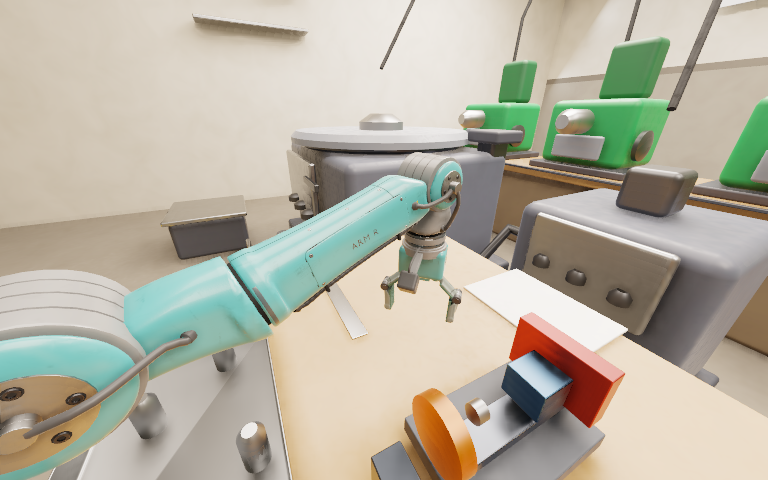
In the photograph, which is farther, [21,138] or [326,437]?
[21,138]

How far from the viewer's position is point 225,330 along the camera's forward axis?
227 mm

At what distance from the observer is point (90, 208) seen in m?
3.43

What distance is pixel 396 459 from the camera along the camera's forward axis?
311 millimetres

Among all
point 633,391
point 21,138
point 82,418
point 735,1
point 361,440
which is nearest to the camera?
point 82,418

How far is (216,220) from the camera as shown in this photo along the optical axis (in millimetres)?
2482

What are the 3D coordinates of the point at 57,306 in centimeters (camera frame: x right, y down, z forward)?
(-20.0, 4.1, 16.7)

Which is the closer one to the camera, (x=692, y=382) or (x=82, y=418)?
(x=82, y=418)

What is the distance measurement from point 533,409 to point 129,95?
471.2 cm

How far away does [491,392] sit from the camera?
0.44 m

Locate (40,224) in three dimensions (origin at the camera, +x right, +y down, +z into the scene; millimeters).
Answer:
(-4120, -186, 3263)

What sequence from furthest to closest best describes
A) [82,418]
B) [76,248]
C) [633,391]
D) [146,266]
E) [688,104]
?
[688,104], [76,248], [146,266], [633,391], [82,418]

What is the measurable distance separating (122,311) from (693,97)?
689.8cm

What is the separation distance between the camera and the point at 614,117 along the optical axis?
200.5 centimetres

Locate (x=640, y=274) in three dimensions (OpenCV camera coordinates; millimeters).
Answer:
(853, 115, 905)

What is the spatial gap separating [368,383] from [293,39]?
4592mm

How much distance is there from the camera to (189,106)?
11.491 feet

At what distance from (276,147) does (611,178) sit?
406.5 cm

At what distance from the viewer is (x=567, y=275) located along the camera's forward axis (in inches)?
42.95

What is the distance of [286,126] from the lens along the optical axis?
409.8 centimetres

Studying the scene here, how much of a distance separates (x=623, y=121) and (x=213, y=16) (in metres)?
4.24

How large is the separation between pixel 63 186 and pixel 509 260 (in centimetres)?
511.4

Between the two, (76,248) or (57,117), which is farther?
(57,117)
